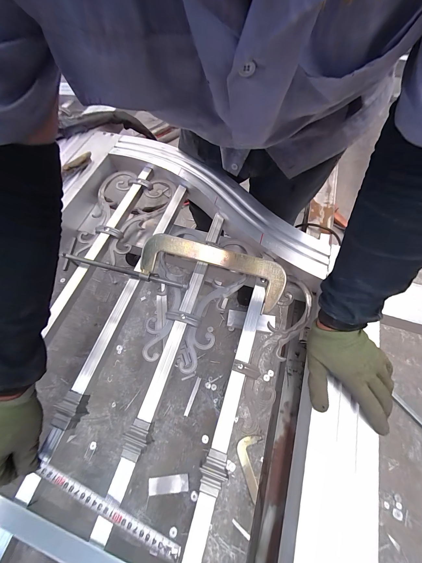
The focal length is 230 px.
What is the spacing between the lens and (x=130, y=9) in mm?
171

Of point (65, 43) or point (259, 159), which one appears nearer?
point (65, 43)

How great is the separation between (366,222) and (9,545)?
67.0 centimetres

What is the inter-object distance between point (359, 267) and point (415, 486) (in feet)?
3.36

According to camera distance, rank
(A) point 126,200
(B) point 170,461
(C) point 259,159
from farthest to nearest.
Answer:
(B) point 170,461
(A) point 126,200
(C) point 259,159

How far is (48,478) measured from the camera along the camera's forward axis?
1.142 feet

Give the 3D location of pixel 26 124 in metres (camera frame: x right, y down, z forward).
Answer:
(-0.160, -0.136, 0.203)

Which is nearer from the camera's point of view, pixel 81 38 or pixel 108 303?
pixel 81 38

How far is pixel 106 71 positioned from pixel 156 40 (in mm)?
48

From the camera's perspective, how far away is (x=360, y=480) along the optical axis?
336 millimetres

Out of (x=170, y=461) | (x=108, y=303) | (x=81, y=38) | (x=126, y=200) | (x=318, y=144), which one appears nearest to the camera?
(x=81, y=38)

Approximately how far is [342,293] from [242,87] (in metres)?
0.28

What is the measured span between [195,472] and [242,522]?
8.12 inches

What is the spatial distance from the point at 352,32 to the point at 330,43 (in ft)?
0.05

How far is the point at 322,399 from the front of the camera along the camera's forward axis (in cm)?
36.9

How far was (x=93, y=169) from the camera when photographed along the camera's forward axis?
67.8cm

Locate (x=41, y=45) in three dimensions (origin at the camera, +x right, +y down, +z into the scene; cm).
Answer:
(-13.4, -18.6, 18.4)

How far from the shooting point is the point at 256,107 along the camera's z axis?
9.14 inches

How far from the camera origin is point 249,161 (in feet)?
1.71

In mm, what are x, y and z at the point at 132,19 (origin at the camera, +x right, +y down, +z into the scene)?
(-59, -196, 175)

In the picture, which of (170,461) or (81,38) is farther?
(170,461)

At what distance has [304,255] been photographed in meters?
0.52

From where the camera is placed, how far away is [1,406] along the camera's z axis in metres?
0.29
